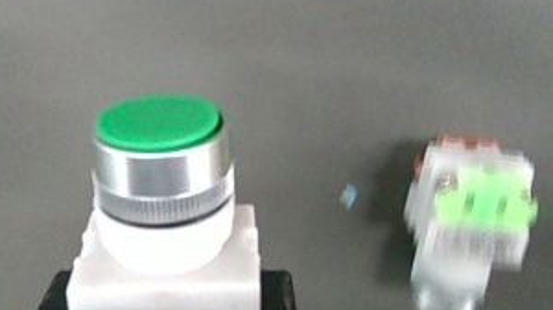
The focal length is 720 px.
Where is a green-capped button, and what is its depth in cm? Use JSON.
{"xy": [146, 124], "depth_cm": 14.0}
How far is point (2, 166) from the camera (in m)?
0.276
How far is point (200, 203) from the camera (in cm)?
13.6
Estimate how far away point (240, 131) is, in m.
0.269
